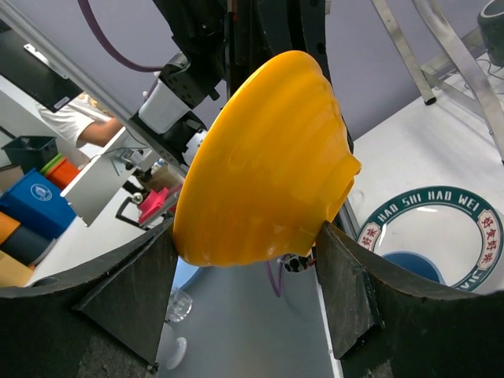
Relative to the gripper, the dish rack seen at (x=469, y=79) is on the right.
Vertical direction of the yellow bowl seen at (x=272, y=172) from the dish rack seen at (x=469, y=79) in the frame: down
In this picture, the yellow bowl seen at (x=272, y=172) is positioned, with respect to the dish rack seen at (x=469, y=79), to the left.
the yellow bowl seen at (x=272, y=172) is the destination; in depth from the camera, the dish rack seen at (x=469, y=79) goes closer
